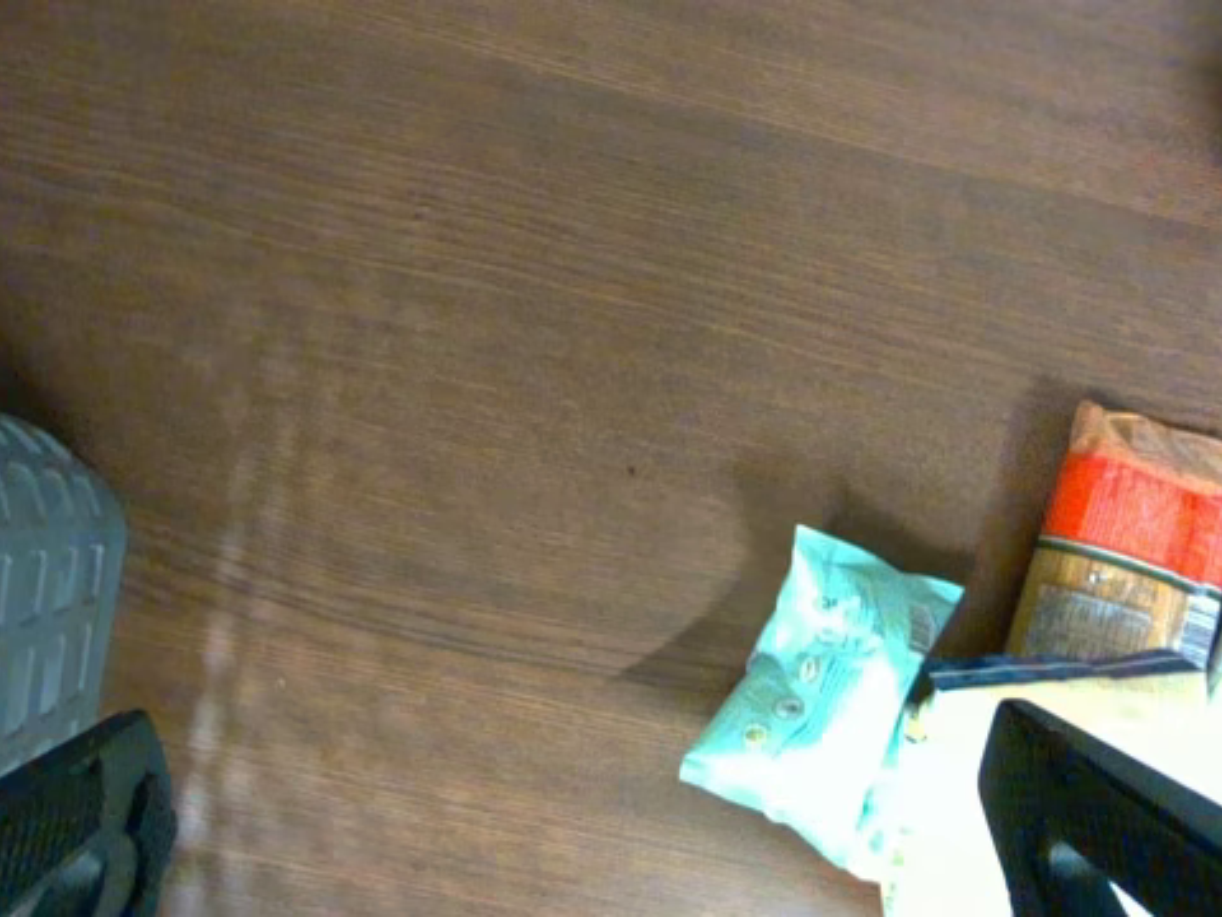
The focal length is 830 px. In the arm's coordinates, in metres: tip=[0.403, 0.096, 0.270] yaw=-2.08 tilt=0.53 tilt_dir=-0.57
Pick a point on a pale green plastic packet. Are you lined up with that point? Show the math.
Pale green plastic packet: pixel (795, 747)
Going straight down, the gripper lands at: (554, 580)
Error right in the picture: about 0.098 m
Error up in the picture: about -0.063 m
Picture right, in the arm's axes = (cos(yaw), sin(yaw)) = (cos(-2.08), sin(-2.08)) = (-0.487, -0.873)
Picture up, in the arm's axes = (-sin(yaw), cos(yaw)) = (0.873, -0.487)
Move = error right * picture right + error up * picture up = 0.098 * (-0.487, -0.873) + (-0.063) * (0.873, -0.487) = (-0.103, -0.055) m
New position = tip + move = (0.403, 0.096) + (-0.103, -0.055) = (0.300, 0.041) m
Distance to move = sqrt((-0.103)^2 + (-0.055)^2) = 0.117 m
Lined up (within 0.02 m)? 0.117 >= 0.02, so no
